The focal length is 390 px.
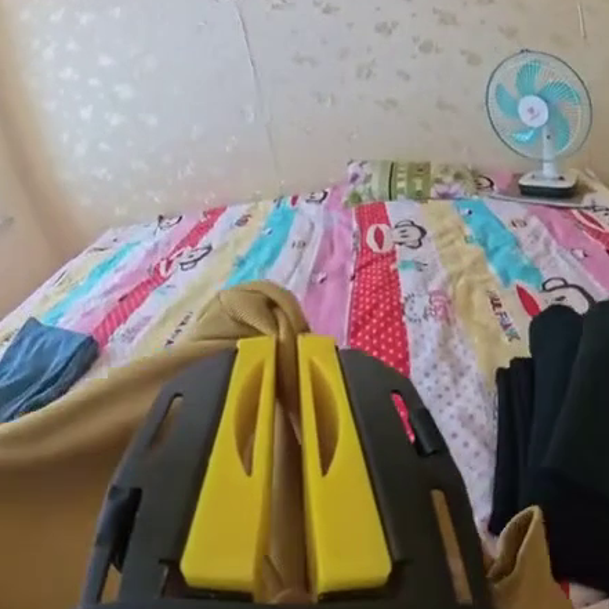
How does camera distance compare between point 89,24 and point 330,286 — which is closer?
point 330,286

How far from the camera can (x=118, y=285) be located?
1.102 m

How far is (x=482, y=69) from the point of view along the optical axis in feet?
3.768

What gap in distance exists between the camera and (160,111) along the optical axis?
4.631 feet

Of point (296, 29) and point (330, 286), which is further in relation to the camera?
point (296, 29)

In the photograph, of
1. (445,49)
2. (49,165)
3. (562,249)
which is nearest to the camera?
(562,249)

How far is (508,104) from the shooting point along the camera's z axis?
105.0 cm

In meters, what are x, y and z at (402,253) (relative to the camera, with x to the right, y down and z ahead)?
(0.234, -0.125, 0.916)

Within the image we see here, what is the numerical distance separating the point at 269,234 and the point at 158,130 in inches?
29.35

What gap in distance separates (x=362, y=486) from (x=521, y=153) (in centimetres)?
137.9

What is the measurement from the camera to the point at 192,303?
86.8cm

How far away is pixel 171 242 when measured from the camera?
1.342 m

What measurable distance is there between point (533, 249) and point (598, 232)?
229mm

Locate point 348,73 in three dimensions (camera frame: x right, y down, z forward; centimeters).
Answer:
(16.0, -81.3, 124.7)

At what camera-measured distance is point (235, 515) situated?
6.3 centimetres

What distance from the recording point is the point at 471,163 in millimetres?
1317

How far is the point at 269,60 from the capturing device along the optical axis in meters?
1.261

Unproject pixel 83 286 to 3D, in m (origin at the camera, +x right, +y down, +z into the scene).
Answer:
(-0.735, -0.074, 1.174)

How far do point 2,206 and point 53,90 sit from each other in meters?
0.595

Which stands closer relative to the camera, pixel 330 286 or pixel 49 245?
pixel 330 286

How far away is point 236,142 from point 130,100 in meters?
0.503

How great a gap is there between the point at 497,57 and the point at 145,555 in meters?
1.560

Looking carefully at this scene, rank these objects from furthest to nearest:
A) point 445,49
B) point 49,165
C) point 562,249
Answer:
point 49,165, point 445,49, point 562,249
